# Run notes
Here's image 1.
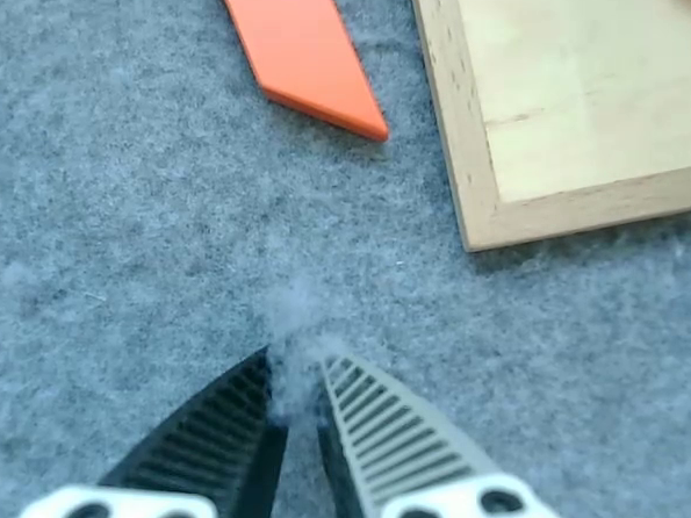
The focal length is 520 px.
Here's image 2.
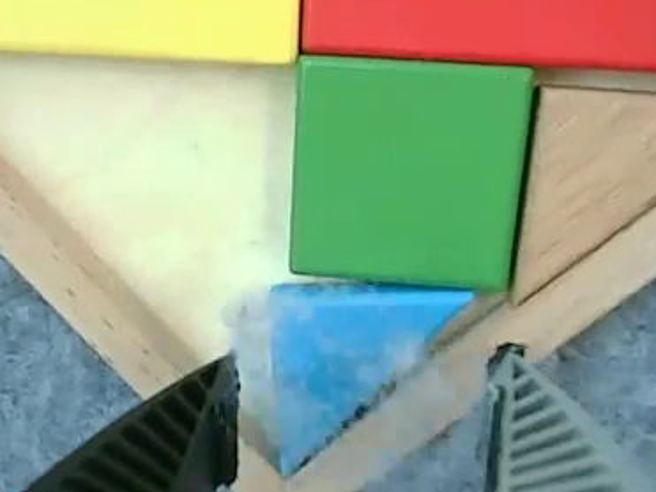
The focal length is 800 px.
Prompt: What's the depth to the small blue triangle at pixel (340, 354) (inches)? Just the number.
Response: 5.0

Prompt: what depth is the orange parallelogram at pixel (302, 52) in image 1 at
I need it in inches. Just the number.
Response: 5.0

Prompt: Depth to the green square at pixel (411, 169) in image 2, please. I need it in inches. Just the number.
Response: 4.9

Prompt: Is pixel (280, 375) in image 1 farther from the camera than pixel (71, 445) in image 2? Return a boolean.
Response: False

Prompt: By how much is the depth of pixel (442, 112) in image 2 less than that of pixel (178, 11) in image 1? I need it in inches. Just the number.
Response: 0.8

